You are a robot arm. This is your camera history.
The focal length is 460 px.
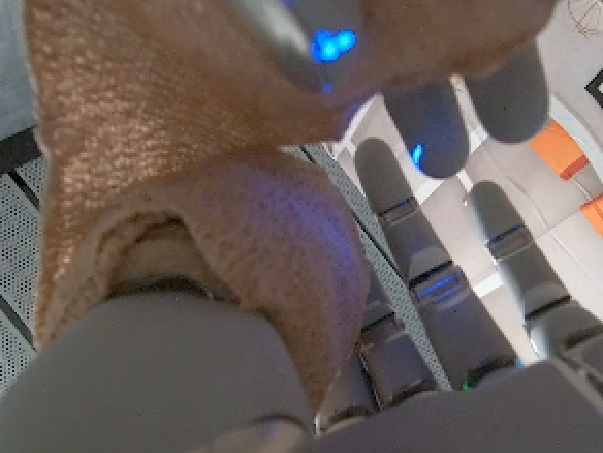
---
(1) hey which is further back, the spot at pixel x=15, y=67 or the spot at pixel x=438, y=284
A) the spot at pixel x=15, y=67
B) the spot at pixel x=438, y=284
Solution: A)
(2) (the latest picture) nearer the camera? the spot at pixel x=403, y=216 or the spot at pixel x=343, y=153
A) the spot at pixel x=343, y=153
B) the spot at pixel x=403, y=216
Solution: B)
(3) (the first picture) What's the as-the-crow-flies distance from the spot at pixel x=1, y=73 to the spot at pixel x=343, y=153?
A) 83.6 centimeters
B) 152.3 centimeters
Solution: A)
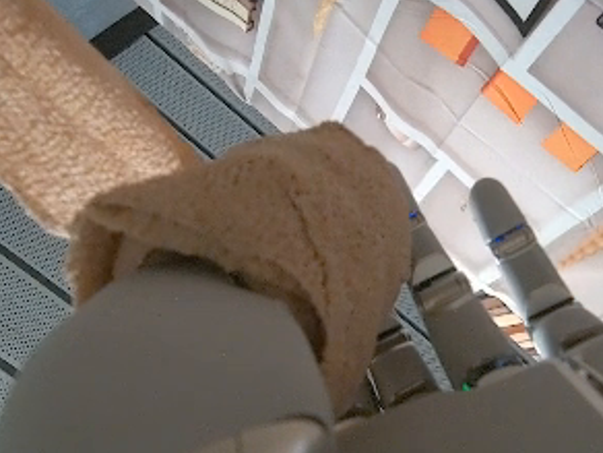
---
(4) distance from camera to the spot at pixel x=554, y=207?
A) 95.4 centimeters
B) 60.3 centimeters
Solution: B)
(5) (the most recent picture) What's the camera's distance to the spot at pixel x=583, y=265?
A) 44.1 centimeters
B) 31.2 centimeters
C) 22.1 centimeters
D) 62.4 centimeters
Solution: D)
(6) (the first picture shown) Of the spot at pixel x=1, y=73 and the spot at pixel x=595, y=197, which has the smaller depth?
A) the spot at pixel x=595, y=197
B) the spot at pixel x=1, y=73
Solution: A)
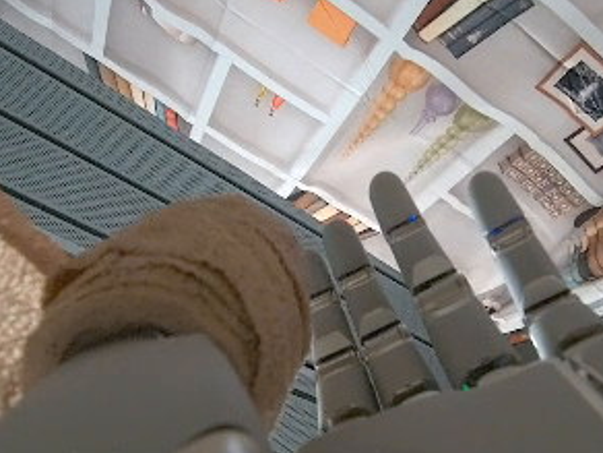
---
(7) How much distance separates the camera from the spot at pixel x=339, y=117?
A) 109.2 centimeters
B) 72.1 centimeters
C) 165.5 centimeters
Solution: B)
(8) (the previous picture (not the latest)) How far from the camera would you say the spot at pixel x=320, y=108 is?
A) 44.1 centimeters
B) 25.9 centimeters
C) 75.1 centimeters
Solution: C)
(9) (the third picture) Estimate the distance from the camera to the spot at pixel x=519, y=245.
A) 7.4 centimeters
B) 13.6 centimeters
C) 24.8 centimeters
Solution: B)
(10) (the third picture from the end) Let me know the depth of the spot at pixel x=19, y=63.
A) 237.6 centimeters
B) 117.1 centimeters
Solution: B)
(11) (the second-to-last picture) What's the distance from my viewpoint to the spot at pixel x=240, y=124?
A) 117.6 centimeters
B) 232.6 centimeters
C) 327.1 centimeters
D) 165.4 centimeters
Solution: D)
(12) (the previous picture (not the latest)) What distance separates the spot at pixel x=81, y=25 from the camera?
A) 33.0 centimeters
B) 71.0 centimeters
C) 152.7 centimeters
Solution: C)
